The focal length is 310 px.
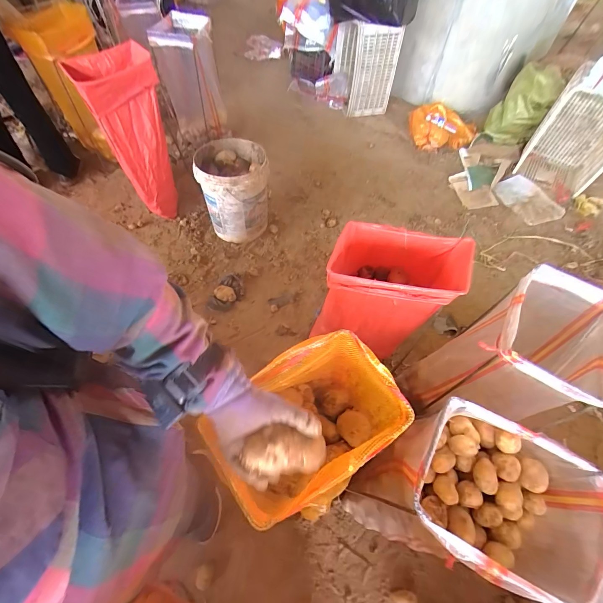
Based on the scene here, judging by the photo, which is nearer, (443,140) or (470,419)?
(470,419)

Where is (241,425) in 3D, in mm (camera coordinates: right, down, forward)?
(-69, 142, 358)

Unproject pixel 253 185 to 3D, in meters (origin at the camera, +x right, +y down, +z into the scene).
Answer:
(-0.192, -0.468, 1.260)

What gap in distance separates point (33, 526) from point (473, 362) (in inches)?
29.94

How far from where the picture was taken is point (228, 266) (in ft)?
4.63

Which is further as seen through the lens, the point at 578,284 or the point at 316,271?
the point at 316,271

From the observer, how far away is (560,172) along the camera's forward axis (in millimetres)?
1847

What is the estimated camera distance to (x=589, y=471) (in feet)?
1.62

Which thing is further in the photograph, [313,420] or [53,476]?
[313,420]

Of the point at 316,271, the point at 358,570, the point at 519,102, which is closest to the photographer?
the point at 358,570

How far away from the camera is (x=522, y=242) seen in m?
1.56

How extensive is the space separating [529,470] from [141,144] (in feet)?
5.29

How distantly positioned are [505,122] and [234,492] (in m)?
2.47

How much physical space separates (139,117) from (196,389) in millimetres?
1338

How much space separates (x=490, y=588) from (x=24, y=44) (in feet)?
8.24

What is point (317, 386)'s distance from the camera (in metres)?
0.82

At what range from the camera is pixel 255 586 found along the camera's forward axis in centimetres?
85.2

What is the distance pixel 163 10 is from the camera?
1.46 metres

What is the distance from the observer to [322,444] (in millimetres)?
386

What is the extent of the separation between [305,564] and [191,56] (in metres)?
1.96

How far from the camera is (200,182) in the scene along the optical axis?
1.28m

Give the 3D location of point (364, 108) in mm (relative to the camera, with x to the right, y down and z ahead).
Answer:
(493, -1507, 2435)

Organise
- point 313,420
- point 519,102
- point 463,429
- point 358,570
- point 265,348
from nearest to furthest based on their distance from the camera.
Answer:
point 313,420
point 463,429
point 358,570
point 265,348
point 519,102
